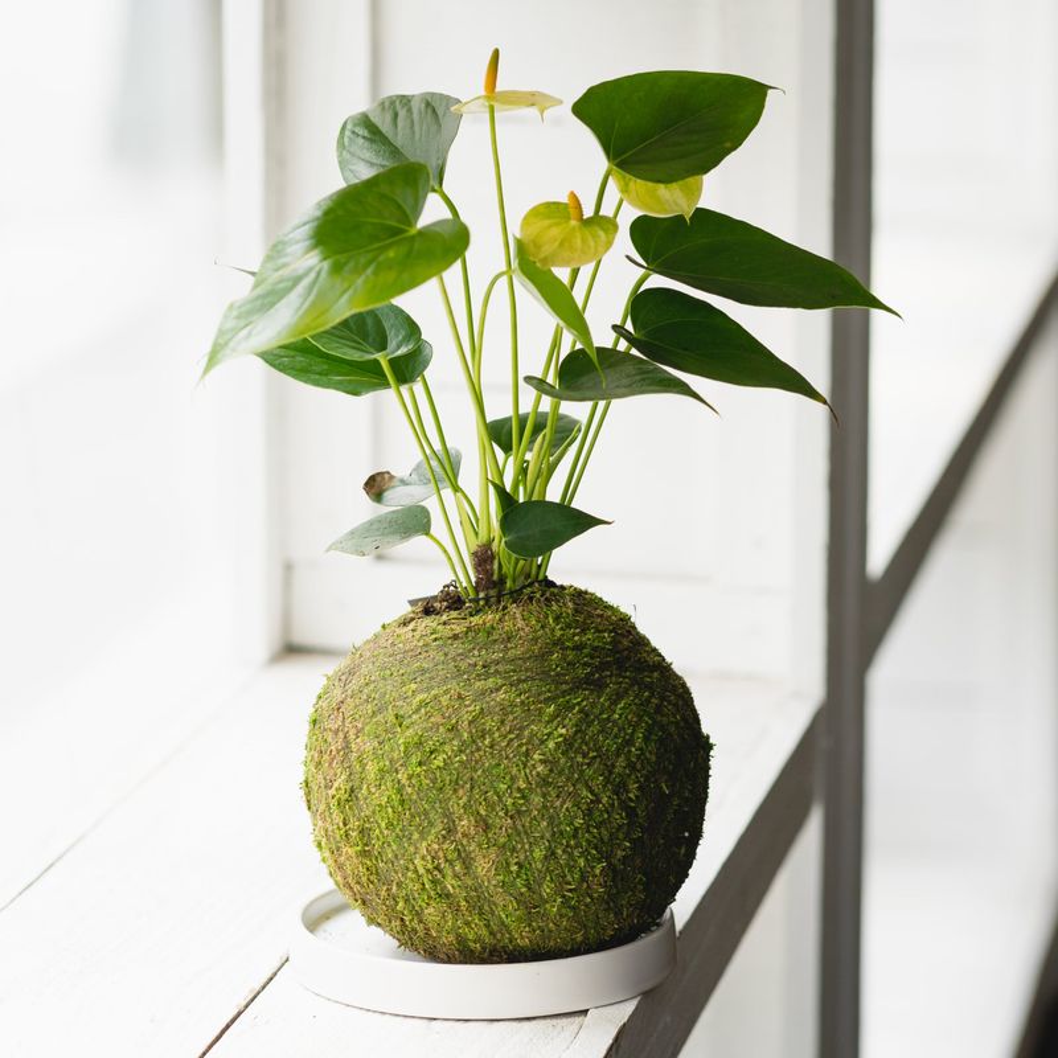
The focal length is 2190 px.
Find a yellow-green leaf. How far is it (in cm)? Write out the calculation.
Position in the image: (508, 102)
Endpoints: (452, 107), (560, 99)
Size in pixels = sqrt((560 - 452)^2 + (107 - 99)^2) = 108 px
Real size: about 3.8 cm
Depth = focal length * real size / size in pixels = 2190 * 3.8 / 108 = 77.1 cm
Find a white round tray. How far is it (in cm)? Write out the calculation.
Position in the image: (462, 987)
Endpoints: (290, 960), (660, 981)
Size in pixels = sqrt((660 - 290)^2 + (981 - 960)^2) = 371 px
Real size: about 14.3 cm
Depth = focal length * real size / size in pixels = 2190 * 14.3 / 371 = 84.4 cm
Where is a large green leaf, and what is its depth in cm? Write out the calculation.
Position in the image: (745, 262)
Endpoints: (631, 230), (890, 310)
Size in pixels = sqrt((890 - 631)^2 + (310 - 230)^2) = 271 px
Real size: about 10.0 cm
Depth = focal length * real size / size in pixels = 2190 * 10.0 / 271 = 80.8 cm
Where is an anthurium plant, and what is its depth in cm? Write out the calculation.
Position in the image: (511, 660)
Endpoints: (484, 958), (550, 98)
Size in pixels = sqrt((550 - 484)^2 + (958 - 98)^2) = 863 px
Real size: about 31.9 cm
Depth = focal length * real size / size in pixels = 2190 * 31.9 / 863 = 81.0 cm
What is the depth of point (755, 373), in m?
0.794
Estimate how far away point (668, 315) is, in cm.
81.6
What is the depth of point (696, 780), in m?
0.842
